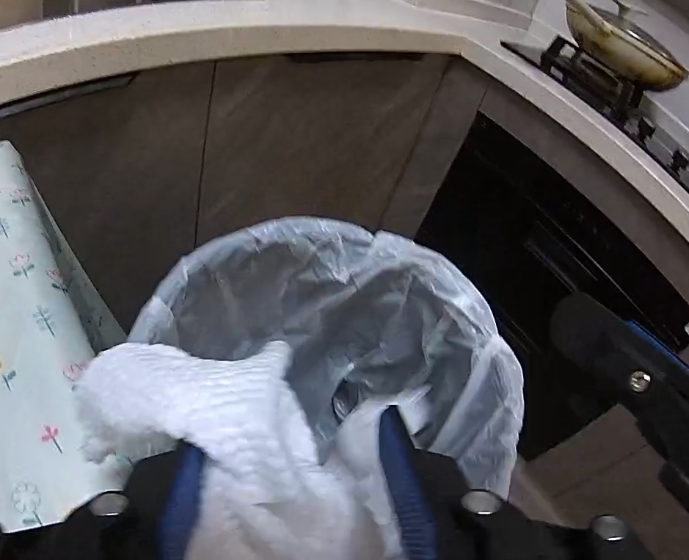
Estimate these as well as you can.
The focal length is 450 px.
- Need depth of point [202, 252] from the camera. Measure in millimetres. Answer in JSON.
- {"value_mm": 285}
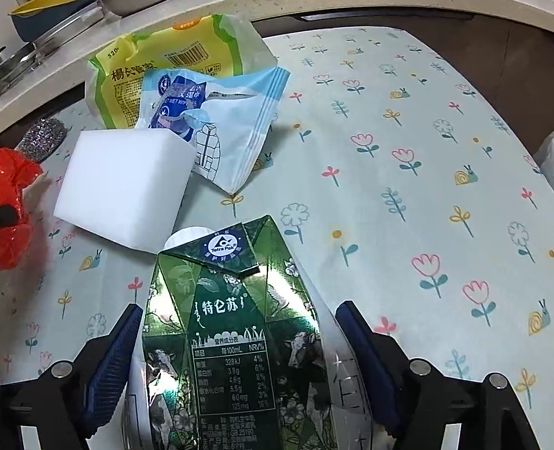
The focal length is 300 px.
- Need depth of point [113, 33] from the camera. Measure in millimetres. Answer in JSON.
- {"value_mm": 357}
